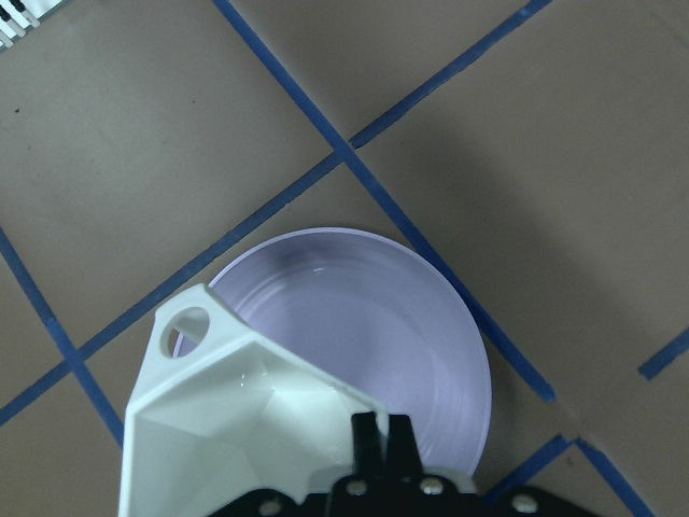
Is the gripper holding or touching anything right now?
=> Yes, the black gripper appears to be holding a white angular scoop-like container with a hole in its corner tab.
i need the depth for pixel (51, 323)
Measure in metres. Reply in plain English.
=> I'd estimate 0.351 m.
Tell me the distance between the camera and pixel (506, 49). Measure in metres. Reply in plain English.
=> I'd estimate 0.361 m.
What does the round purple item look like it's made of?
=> Smooth plastic, most likely
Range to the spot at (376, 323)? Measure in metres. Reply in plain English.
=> 0.332 m from the camera.
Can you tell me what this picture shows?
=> A black gripper with a white angular container is above a round lavender dish on a tan tiled surface marked with blue lines.
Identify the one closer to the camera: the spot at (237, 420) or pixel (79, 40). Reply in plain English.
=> Looks like the spot at (237, 420).
